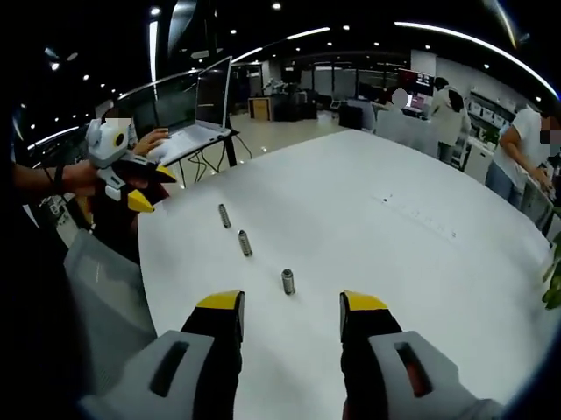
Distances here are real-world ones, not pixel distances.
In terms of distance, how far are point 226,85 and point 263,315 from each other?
1.844 feet

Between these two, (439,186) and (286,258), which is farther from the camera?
(439,186)

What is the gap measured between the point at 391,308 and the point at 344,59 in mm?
5972

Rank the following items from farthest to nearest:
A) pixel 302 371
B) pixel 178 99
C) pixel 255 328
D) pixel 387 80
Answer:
pixel 178 99
pixel 387 80
pixel 255 328
pixel 302 371

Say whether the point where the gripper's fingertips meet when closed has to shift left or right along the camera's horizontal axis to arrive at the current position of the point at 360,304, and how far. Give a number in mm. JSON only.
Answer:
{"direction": "right", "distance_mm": 33}

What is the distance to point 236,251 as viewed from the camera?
1.127 feet

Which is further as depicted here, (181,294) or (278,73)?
(278,73)

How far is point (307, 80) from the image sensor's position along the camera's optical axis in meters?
4.63

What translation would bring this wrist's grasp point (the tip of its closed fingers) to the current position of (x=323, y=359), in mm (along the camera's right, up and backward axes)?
(42, -130, -60)

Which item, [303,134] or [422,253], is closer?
[422,253]

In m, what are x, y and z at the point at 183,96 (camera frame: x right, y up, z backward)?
(-3.228, 3.643, -4.235)

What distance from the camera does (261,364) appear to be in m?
0.18

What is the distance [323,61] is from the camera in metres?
4.11

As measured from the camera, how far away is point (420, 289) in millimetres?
242

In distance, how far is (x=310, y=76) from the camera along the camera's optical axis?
4.52m

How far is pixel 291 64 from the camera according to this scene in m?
4.44

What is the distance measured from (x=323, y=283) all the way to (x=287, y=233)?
0.13 metres

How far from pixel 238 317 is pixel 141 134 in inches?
256.66

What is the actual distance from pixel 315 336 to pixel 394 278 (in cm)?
16.8

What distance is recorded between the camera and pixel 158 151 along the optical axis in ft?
1.64

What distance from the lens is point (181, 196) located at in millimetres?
521

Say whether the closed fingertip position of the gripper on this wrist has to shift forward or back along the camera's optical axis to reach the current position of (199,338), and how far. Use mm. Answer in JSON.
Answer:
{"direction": "back", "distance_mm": 69}

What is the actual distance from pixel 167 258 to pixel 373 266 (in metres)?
0.41

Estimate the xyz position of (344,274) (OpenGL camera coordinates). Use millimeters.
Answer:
(96, -102, -290)

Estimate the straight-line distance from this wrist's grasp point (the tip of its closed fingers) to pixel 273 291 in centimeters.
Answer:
16.4

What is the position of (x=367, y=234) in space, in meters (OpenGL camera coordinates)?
(0.165, -0.042, -0.357)

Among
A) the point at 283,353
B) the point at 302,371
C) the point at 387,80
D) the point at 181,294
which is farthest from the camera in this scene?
the point at 387,80
